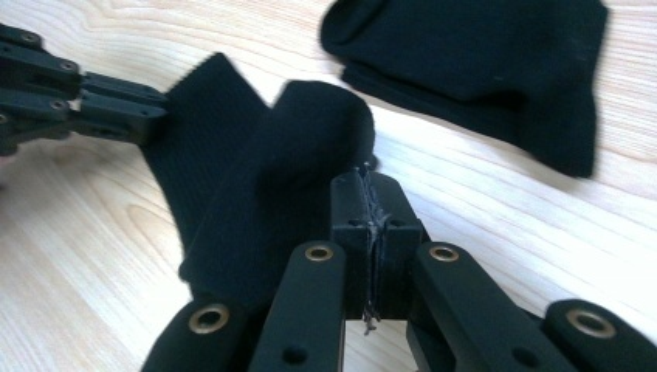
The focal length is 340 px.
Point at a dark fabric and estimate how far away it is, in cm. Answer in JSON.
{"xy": [484, 64], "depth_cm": 15.0}
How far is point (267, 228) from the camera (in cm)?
14.4
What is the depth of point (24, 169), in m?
0.220
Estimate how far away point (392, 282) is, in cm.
8.0
